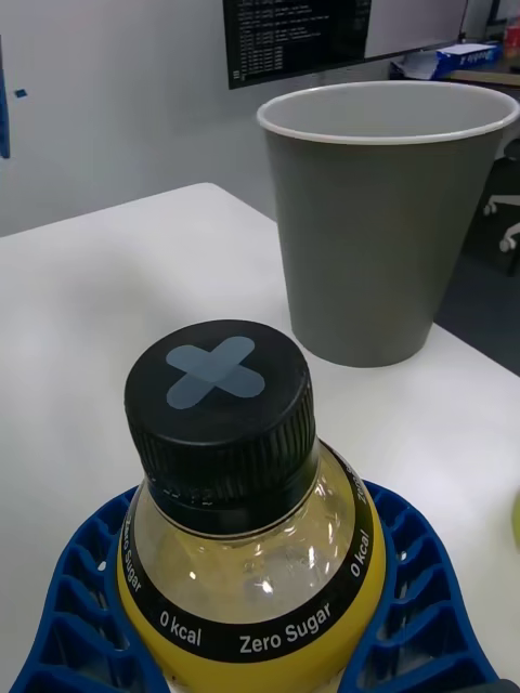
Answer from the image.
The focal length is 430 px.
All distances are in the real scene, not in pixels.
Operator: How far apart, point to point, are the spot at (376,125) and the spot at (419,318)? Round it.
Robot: Around 21 cm, point to point.
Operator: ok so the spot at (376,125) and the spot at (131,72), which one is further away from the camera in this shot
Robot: The spot at (131,72) lies farther out.
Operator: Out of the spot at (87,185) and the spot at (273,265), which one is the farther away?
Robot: It's the spot at (87,185).
